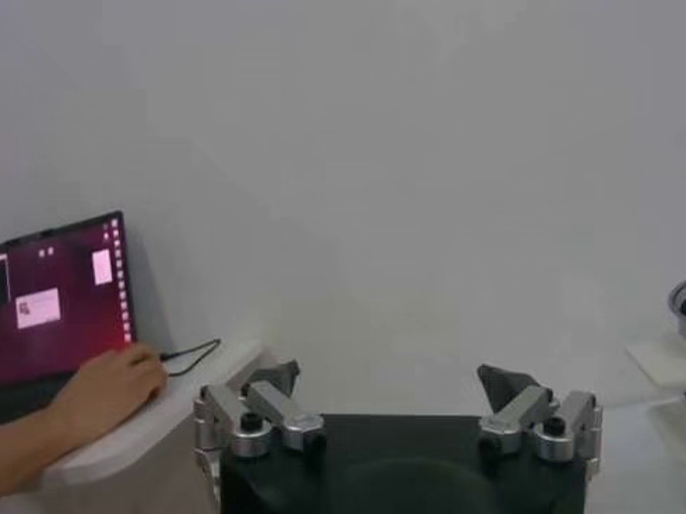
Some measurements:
(1) How much distance separates the camera from point <249, 289> (cm)? Round it. Just the number.
Solution: 73
(2) How much distance separates the camera from point <579, 229> (cm)? Round it. Just the number.
Solution: 61
(3) How much distance separates the camera from point <120, 74> (cm)? Round it. Just the number.
Solution: 74
